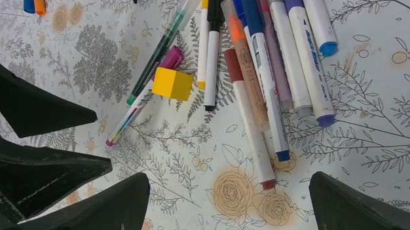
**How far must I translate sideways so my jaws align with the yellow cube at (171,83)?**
Left 52 mm

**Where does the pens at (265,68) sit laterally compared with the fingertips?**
Right 27 mm

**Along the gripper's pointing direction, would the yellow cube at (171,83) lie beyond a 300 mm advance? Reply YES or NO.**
NO

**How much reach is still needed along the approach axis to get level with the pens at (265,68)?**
98 mm

